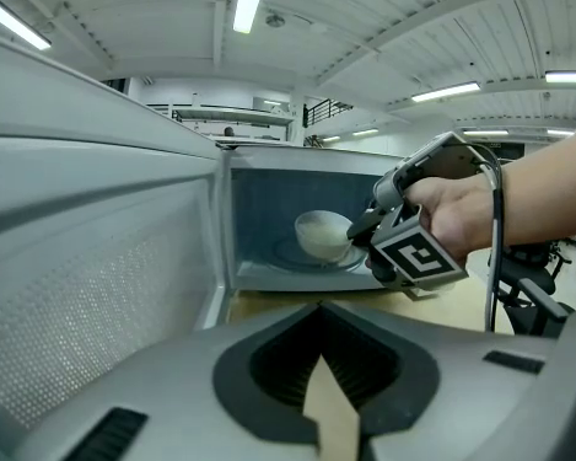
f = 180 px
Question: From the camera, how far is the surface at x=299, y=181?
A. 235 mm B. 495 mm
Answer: B

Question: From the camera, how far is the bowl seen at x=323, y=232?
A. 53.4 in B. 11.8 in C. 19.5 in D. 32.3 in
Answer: B

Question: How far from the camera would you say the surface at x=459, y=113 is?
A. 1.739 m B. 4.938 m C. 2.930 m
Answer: C

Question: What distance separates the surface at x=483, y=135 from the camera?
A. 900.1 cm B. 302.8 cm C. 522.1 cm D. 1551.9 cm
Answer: B

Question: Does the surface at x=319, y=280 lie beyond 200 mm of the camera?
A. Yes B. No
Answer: A

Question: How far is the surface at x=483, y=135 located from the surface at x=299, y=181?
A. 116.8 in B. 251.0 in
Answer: B

